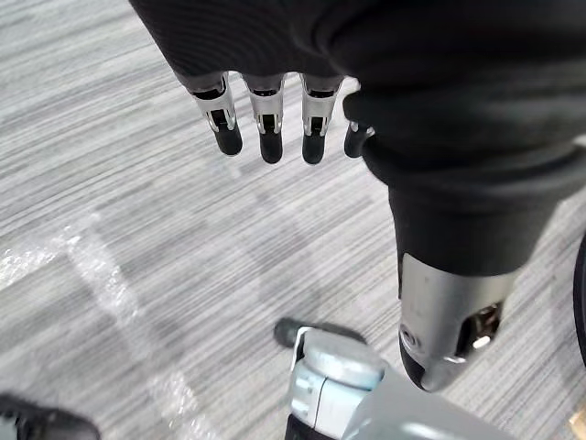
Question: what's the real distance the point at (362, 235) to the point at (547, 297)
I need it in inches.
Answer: Approx. 19.0 in

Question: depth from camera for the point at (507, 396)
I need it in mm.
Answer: Approx. 599 mm

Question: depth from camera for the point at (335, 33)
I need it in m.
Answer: Approx. 0.058 m

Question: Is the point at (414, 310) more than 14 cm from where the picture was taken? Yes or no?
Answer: No

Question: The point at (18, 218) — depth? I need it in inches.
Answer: Approx. 18.2 in

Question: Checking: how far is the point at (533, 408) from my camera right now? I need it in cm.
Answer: Approx. 60.8 cm

